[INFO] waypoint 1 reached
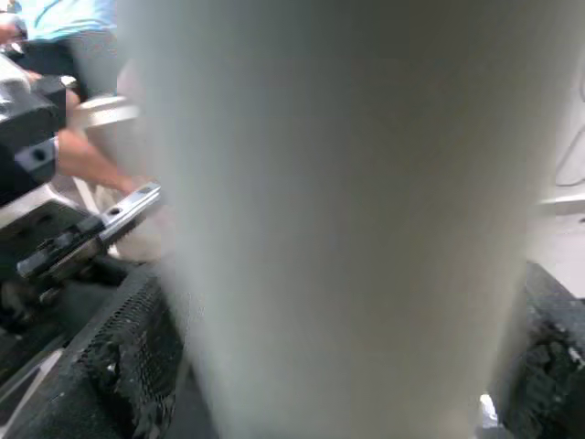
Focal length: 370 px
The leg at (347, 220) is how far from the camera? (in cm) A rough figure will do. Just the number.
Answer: 4
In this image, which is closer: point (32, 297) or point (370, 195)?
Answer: point (370, 195)
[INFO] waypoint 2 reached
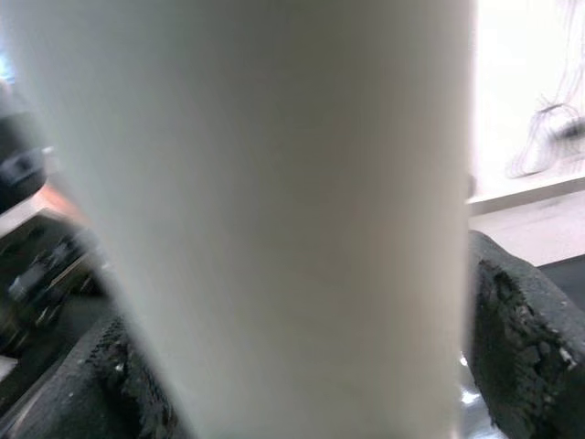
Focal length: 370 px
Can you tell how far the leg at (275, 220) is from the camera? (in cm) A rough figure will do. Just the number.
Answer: 5
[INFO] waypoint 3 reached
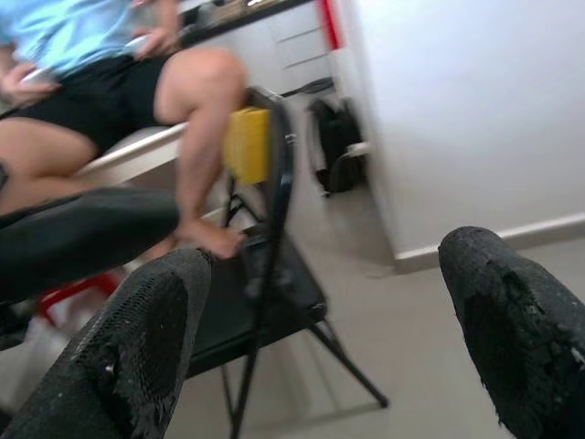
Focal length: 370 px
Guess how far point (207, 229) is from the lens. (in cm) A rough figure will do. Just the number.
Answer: 87
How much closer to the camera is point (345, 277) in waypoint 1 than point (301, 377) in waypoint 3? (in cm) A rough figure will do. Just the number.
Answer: 94
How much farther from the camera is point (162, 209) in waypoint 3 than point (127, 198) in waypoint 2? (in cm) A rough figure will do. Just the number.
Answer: 8
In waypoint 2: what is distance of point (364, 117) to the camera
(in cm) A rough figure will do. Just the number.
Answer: 4
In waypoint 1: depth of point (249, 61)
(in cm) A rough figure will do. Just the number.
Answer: 4
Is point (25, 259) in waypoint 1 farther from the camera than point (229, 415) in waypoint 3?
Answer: No.
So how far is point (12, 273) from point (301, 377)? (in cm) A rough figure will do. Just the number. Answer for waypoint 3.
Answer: 97
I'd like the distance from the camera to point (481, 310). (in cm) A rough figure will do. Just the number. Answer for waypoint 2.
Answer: 7
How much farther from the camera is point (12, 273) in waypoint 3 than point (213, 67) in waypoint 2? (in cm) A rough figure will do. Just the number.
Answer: 8
